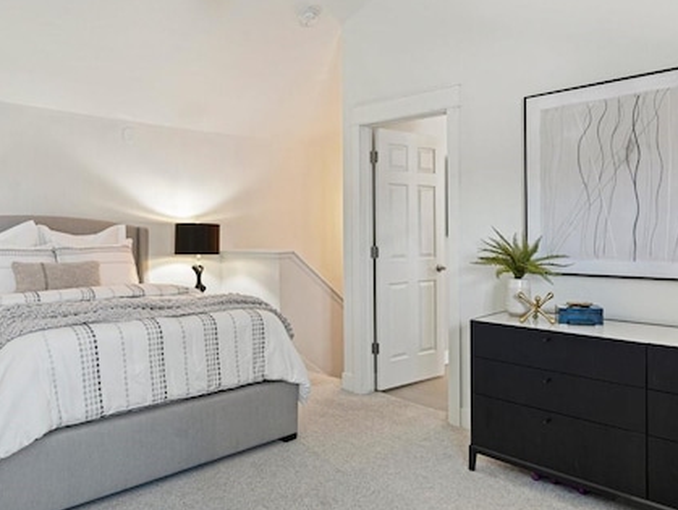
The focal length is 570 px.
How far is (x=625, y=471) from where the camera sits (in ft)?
7.86

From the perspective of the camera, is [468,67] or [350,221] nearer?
[468,67]

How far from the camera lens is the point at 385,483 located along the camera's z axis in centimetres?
275

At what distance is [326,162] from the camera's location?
6.18 metres

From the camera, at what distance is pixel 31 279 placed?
3.69m

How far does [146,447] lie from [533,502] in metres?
1.77

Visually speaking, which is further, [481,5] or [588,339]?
[481,5]

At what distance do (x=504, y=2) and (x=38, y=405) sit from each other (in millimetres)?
3143

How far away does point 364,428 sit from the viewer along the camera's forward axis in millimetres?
3529

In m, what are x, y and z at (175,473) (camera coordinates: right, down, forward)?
(-0.81, 1.09, 2.82)

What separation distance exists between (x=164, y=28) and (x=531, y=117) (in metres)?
2.60

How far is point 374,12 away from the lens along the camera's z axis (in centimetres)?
404

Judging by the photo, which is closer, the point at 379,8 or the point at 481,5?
the point at 481,5

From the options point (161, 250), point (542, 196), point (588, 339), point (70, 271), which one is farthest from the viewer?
point (161, 250)

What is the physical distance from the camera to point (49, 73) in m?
4.07

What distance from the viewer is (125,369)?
256 centimetres

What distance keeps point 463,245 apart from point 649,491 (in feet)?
5.32

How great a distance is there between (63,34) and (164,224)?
69.9 inches

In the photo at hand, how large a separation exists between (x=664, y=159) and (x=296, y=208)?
3.81 meters

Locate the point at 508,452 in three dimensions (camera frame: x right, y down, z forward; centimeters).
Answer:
(82, 95, 279)

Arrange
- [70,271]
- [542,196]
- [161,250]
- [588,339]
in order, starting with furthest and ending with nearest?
1. [161,250]
2. [70,271]
3. [542,196]
4. [588,339]

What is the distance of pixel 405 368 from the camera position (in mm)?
4499

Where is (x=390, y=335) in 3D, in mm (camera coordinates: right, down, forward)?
(391, 616, 4376)
